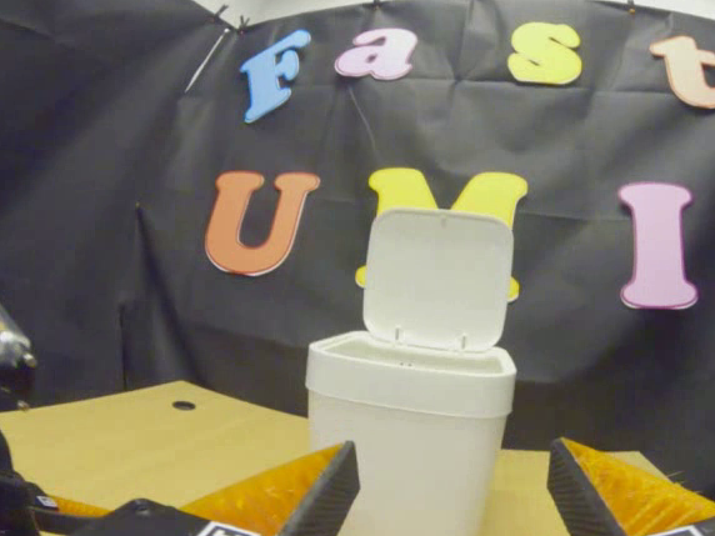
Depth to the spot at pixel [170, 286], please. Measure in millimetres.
1025 millimetres
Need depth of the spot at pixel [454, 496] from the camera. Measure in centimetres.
32.5 centimetres
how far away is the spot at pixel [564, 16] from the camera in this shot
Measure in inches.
31.6 inches
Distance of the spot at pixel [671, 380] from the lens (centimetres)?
58.9 centimetres
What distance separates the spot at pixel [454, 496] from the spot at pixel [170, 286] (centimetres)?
95.0 centimetres
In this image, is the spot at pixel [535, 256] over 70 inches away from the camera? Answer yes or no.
No
